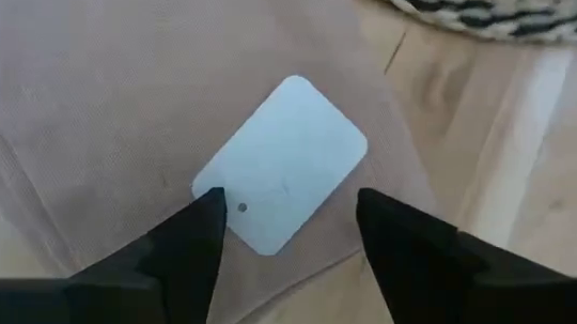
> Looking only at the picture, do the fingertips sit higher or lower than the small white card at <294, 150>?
lower
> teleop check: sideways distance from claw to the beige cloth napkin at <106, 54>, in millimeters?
58 mm to the left
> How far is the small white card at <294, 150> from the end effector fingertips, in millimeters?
~21 mm
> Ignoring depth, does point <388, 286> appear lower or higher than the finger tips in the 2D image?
lower
